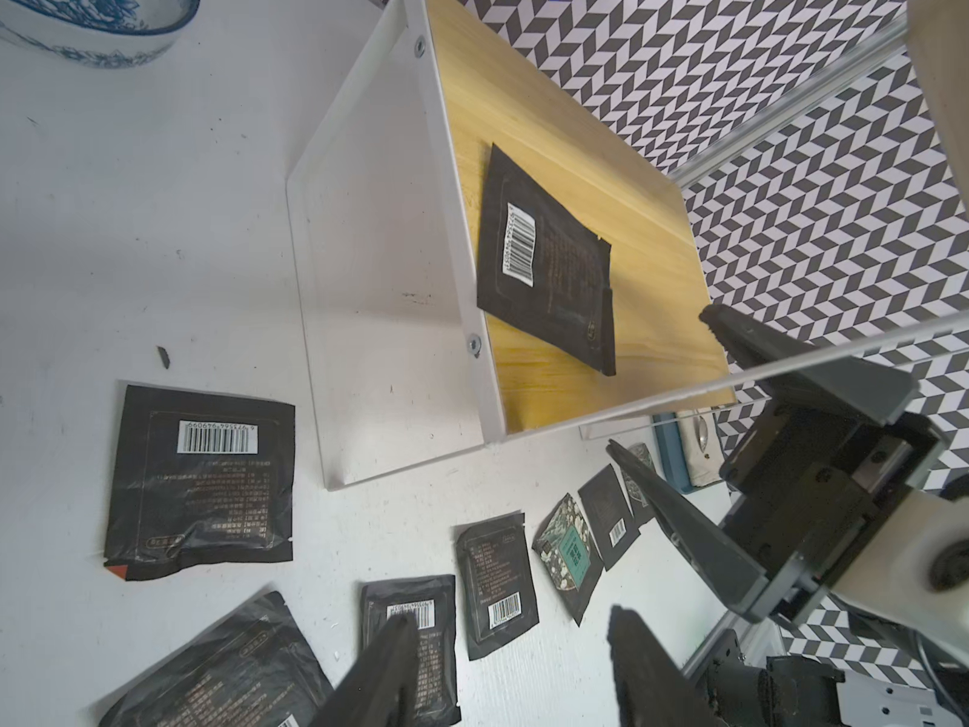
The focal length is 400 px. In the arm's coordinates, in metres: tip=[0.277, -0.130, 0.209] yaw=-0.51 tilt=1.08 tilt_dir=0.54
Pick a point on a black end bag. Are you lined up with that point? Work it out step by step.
Black end bag: at (201, 488)
Spot straight below the gripper: (253, 590)
Offset right in the picture: about -0.036 m
Offset up in the picture: about 0.048 m
Picture right, in the arm's axes = (cos(yaw), sin(yaw)) = (cos(-0.51), sin(-0.51)) = (0.873, -0.488)
Picture up, in the arm's axes = (-sin(yaw), cos(yaw)) = (0.488, 0.873)
Move = offset right * picture right + offset up * picture up = -0.036 * (0.873, -0.488) + 0.048 * (0.488, 0.873) = (-0.008, 0.059) m
Goal = tip + move = (0.277, -0.130) + (-0.008, 0.059) = (0.269, -0.071) m
Length of the move = sqrt((-0.008)^2 + 0.059^2) = 0.060 m
Lined up (within 0.02 m)? 0.060 >= 0.02, so no
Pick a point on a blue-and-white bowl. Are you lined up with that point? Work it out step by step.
Blue-and-white bowl: at (105, 34)
Spot straight below the gripper: (253, 590)
Offset right in the picture: about -0.127 m
Offset up in the picture: about 0.227 m
Picture right, in the arm's axes = (cos(yaw), sin(yaw)) = (cos(-0.51), sin(-0.51)) = (0.873, -0.488)
Picture up, in the arm's axes = (-sin(yaw), cos(yaw)) = (0.488, 0.873)
Move = offset right * picture right + offset up * picture up = -0.127 * (0.873, -0.488) + 0.227 * (0.488, 0.873) = (0.000, 0.260) m
Goal = tip + move = (0.277, -0.130) + (0.000, 0.260) = (0.277, 0.130) m
Length of the move = sqrt(0.000^2 + 0.260^2) = 0.260 m
Lined up (within 0.02 m)? 0.260 >= 0.02, so no
